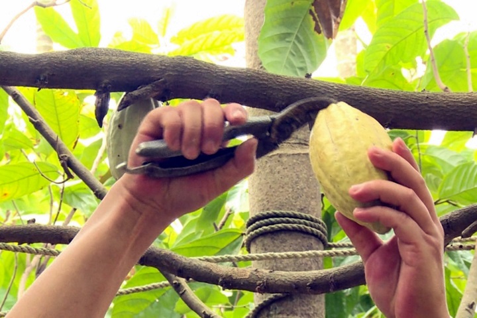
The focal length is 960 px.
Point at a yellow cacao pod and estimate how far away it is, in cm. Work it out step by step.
Position in the image: (346, 156)
Edge pixels: (340, 103), (354, 220)
Span in pixels = √((354 − 340)² + (220 − 103)²) = 118 px
Physical span ≈ 11.0 cm
Distance from the camera = focal length × physical span / span in pixels = 960 × 11.0 / 118 = 89.5 cm
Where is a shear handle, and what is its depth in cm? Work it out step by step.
Position in the image: (230, 133)
Edge pixels: (137, 153), (272, 122)
Span in pixels = √((272 − 137)² + (153 − 122)²) = 139 px
Physical span ≈ 12.5 cm
Distance from the camera = focal length × physical span / span in pixels = 960 × 12.5 / 139 = 86.3 cm
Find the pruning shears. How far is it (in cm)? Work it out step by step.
Position in the image: (252, 127)
Edge pixels: (118, 169), (335, 101)
Span in pixels = √((335 − 118)² + (169 − 101)²) = 227 px
Physical span ≈ 21.3 cm
Distance from the camera = focal length × physical span / span in pixels = 960 × 21.3 / 227 = 90.1 cm
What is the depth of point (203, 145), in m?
0.85
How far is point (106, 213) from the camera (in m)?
0.99
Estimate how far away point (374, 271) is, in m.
0.99
